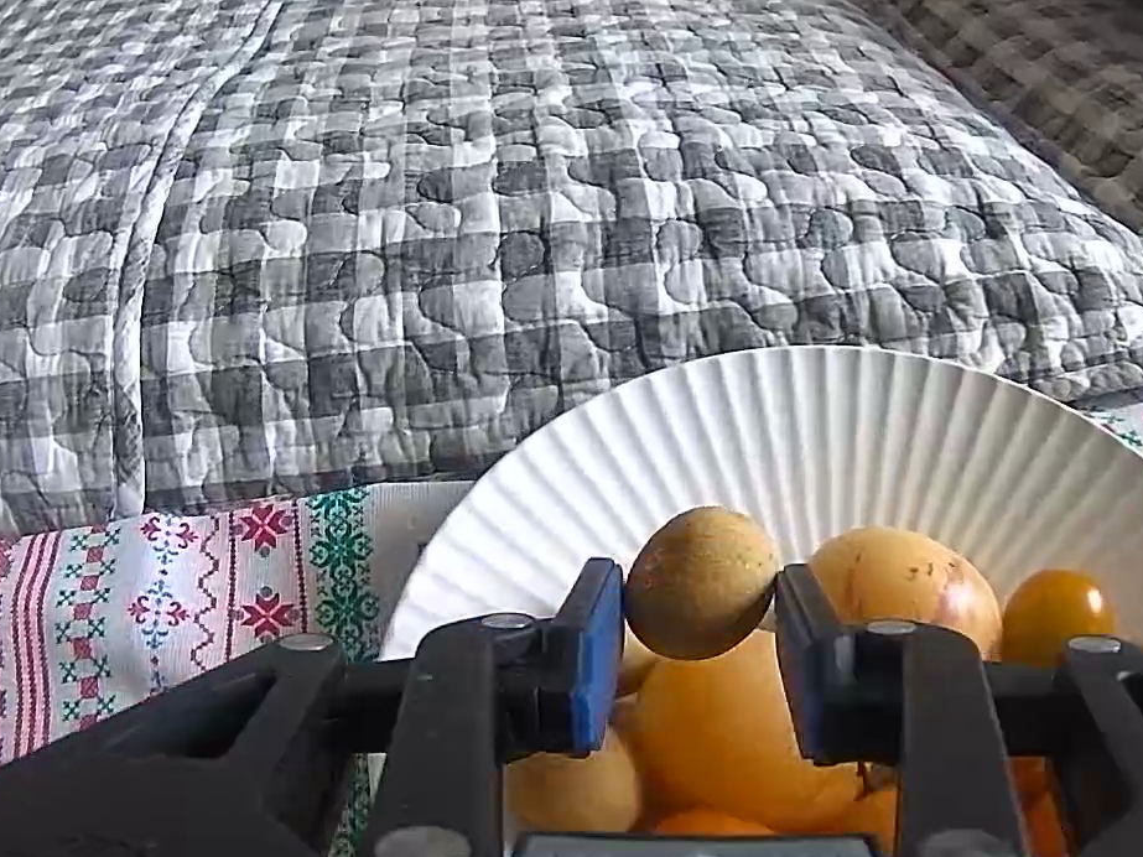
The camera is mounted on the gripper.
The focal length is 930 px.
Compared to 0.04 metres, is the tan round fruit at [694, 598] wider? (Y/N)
N

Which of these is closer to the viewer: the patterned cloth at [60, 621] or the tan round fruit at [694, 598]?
The tan round fruit

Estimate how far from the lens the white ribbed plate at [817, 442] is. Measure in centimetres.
About 24.7 centimetres

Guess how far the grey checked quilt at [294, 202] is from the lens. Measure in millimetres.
About 277 millimetres

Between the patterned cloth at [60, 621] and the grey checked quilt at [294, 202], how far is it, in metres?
About 0.151 metres

